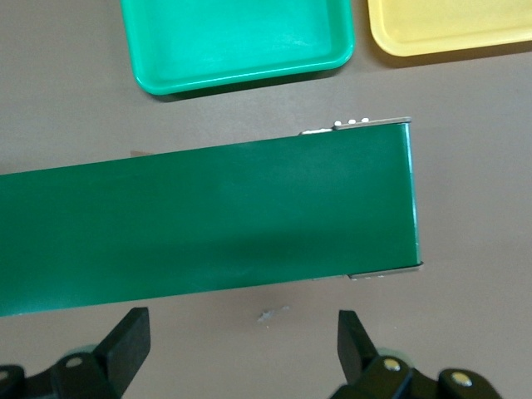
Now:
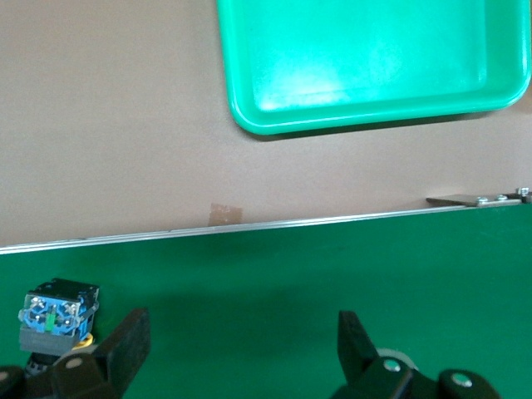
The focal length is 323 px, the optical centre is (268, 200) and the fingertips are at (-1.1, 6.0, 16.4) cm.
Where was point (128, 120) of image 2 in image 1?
[65, 91]
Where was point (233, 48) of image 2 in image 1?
[134, 33]
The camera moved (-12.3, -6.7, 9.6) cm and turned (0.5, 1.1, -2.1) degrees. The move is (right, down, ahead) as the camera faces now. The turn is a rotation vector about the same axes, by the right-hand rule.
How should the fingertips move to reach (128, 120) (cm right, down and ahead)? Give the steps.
Match in image 1: (65, 91)
Lens distortion: small
With the camera's turn undone = (65, 91) rotated by (-0.5, -1.1, 2.1) degrees = (61, 85)
Shift in x = 61 - 128 = -67 px
Pixels from centre = 61 - 268 = -207 px
Depth = (focal length * move right - pixels from centre * move ahead) / shift = (323 * (-12.3) - (-207) * 9.6) / (-67) = (-3972.9 - (-1987.2)) / (-67) = -1985.7 / (-67) = 29.6 cm
Right of the camera = (x - centre x) * depth / focal length = (128 - 268) * 29.6 / 323 = -12.8 cm
Down from the camera = (y - centre y) * depth / focal length = (120 - 200) * 29.6 / 323 = -7.3 cm
Offset = (right, down, depth) - fingertips = (-12.8, -7.3, 29.6) - (-1.1, 6.0, 16.4) = (-11.7, -13.3, 13.2) cm
Would closing now pinch that exact spot? no
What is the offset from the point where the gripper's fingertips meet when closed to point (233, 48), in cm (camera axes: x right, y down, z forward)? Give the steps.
Match in image 1: (134, 33)
Lens distortion: small
With the camera's turn undone = (134, 33) rotated by (-0.5, -1.1, 2.1) degrees = (134, 30)
Shift in x = 134 - 233 = -99 px
Pixels from centre = 134 - 268 = -134 px
Depth = (focal length * move right - pixels from centre * move ahead) / shift = (323 * (-12.3) - (-134) * 9.6) / (-99) = (-3972.9 - (-1286.4)) / (-99) = -2686.5 / (-99) = 27.1 cm
Right of the camera ≈ -2.9 cm
Down from the camera ≈ -12.9 cm
Offset = (right, down, depth) - fingertips = (-2.9, -12.9, 27.1) - (-1.1, 6.0, 16.4) = (-1.8, -18.9, 10.7) cm
Would closing now pinch that exact spot? no
